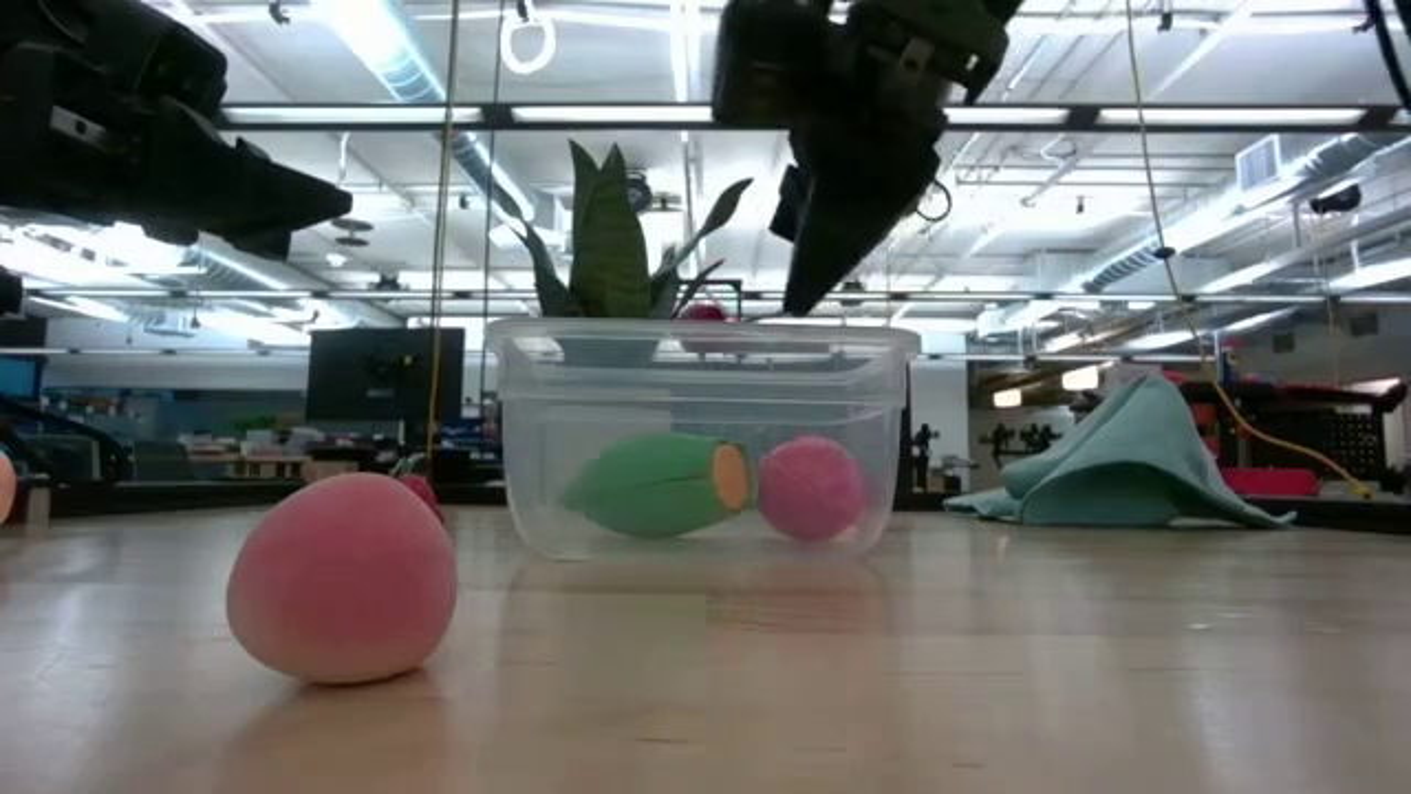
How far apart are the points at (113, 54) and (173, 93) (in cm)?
3.0
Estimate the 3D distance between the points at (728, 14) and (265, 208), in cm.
25.1
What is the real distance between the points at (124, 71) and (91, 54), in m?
0.019
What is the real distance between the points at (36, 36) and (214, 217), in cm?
14.1
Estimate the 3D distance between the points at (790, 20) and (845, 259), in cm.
10.2
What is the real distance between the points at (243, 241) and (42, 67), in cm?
12.4
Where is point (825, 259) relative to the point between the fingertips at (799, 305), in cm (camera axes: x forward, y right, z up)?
-0.5, 1.1, 1.9
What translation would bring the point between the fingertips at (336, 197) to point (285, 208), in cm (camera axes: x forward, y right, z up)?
-1.4, -1.9, -1.0
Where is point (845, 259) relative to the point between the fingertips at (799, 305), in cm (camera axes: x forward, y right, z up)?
-0.5, 1.9, 1.9
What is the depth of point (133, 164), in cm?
34.2
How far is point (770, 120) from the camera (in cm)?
36.0
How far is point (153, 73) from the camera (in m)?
0.371
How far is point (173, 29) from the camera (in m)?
0.369
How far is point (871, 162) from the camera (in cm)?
30.8
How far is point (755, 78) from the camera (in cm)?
33.0
